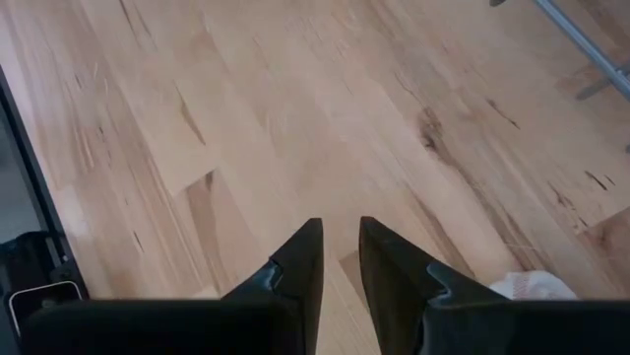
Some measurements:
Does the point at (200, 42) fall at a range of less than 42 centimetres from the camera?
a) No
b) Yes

b) Yes

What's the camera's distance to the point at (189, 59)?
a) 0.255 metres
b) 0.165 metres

a) 0.255 metres

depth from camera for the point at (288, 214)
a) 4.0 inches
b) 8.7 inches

b) 8.7 inches

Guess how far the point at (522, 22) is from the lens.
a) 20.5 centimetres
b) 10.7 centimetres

a) 20.5 centimetres

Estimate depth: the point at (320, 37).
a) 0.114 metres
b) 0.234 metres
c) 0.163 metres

b) 0.234 metres

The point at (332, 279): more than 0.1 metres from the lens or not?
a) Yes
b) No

a) Yes

